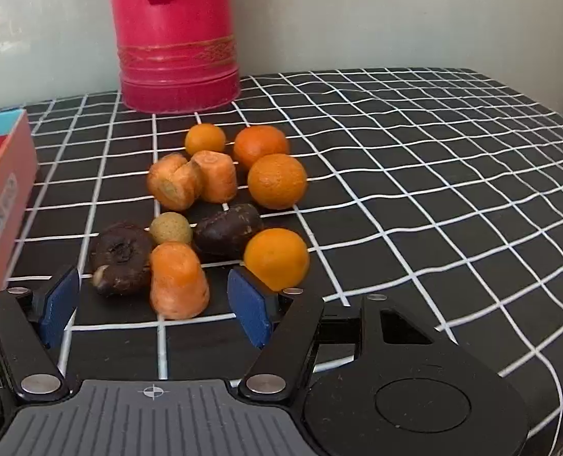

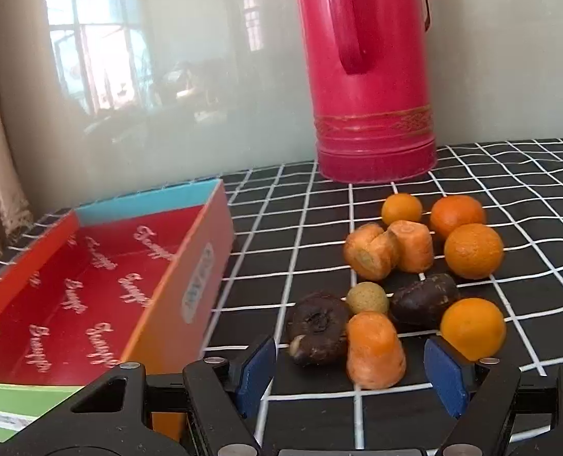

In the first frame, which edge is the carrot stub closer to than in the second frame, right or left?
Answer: left
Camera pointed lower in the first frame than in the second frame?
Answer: yes
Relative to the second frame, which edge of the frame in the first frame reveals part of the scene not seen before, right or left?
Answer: right
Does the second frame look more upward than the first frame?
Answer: yes
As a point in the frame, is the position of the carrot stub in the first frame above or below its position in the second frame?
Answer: above
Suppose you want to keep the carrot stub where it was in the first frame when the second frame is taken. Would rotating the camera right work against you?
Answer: no
